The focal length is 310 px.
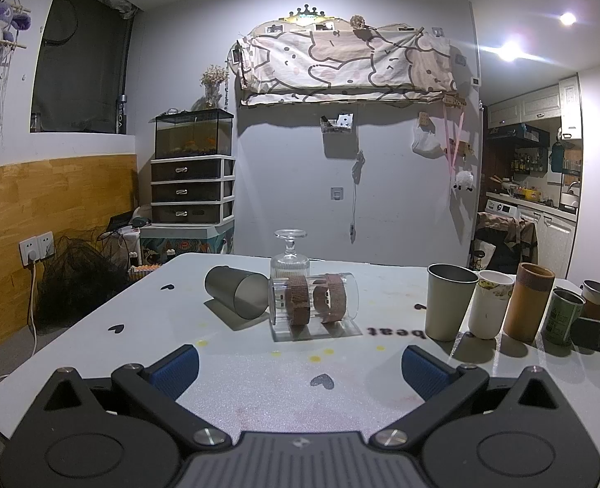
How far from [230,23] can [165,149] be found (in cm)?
70.7

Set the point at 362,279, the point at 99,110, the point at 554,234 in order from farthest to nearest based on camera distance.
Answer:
the point at 554,234, the point at 99,110, the point at 362,279

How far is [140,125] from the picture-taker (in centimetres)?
134.6

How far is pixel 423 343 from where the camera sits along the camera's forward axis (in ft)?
1.353

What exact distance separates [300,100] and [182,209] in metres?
0.670

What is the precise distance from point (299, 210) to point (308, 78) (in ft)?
1.941

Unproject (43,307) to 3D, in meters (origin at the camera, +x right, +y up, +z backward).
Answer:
(-0.840, -0.178, -0.730)

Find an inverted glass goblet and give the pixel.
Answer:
[289,255]

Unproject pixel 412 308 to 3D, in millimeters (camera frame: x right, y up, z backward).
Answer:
(206, -115, -526)

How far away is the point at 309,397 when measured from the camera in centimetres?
30.4

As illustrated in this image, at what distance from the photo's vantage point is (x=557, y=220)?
1.715 meters

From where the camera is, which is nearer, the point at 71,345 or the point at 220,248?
the point at 71,345

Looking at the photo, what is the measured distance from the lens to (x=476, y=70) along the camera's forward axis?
3.599 ft

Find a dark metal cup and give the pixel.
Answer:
(237, 295)

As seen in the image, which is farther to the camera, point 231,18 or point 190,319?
point 231,18

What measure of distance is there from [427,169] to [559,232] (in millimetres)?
1416

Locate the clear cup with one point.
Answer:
(313, 303)

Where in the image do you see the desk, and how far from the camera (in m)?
(260, 396), 0.304 m

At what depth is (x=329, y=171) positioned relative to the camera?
4.307 ft

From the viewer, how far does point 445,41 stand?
105.6cm

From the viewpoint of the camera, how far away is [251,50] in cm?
118.6
